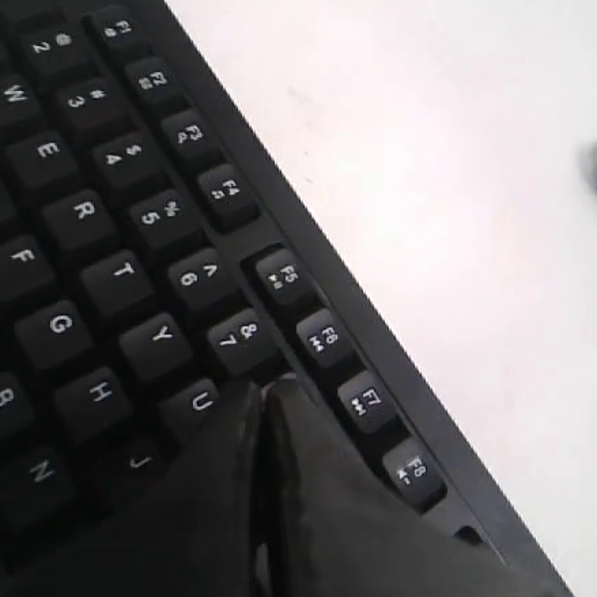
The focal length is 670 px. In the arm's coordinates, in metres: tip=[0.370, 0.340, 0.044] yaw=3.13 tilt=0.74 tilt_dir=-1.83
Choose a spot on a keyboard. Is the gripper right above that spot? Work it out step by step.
Keyboard: pixel (67, 245)
Where the gripper would land: (219, 475)
Gap right in the image ~ -0.040 m
Gap up in the image ~ 0.053 m
Image right, in the arm's axes = (cos(yaw), sin(yaw)) = (cos(3.13), sin(3.13)) = (-1.000, 0.012)
Image up, in the arm's axes = (-sin(yaw), cos(yaw)) = (-0.012, -1.000)
Move = gap right * image right + gap up * image up = -0.040 * (-1.000, 0.012) + 0.053 * (-0.012, -1.000) = (0.039, -0.053) m
Target = tip + move = (0.370, 0.340) + (0.039, -0.053) = (0.409, 0.287) m
Distance to move = sqrt(0.039**2 + (-0.053)**2) = 0.066 m
Lined up (within 0.02 m)? 0.066 >= 0.02, so no
